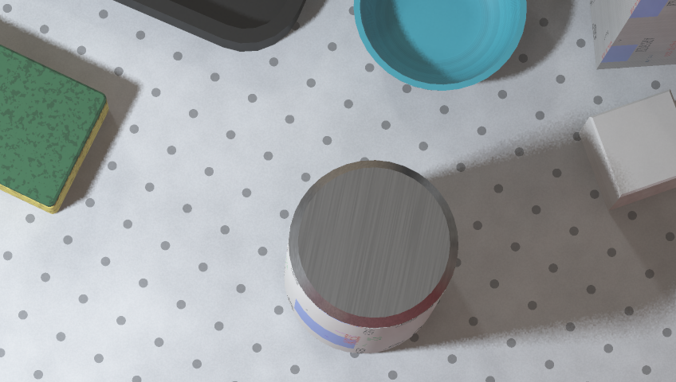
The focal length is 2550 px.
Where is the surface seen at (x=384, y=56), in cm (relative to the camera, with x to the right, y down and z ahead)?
(2.2, -6.4, 121.9)

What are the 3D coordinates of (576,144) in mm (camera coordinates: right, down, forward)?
(115, -22, 1230)

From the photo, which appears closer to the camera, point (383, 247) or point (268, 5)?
point (383, 247)

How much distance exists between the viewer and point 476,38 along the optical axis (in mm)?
1232

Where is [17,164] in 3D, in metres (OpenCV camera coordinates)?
(-0.149, -0.012, 1.190)

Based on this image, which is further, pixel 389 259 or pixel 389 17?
pixel 389 17

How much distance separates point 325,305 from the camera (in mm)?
1102

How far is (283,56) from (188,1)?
0.053 meters

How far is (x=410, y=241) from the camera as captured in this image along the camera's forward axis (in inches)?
43.58

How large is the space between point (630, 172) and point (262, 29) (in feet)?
0.613

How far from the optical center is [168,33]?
1.231m

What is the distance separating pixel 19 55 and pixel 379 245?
8.28 inches

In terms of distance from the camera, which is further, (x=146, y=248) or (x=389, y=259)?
(x=146, y=248)

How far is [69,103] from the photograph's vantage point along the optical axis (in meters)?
1.196

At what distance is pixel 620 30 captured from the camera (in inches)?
45.56

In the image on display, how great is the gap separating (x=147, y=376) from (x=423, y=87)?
18.9cm

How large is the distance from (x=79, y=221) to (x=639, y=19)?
28.3 centimetres

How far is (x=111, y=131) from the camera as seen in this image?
1.222 m

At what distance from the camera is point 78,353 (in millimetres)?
1203

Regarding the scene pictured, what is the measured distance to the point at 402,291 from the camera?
110.3 cm

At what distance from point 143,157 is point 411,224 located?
0.171 meters
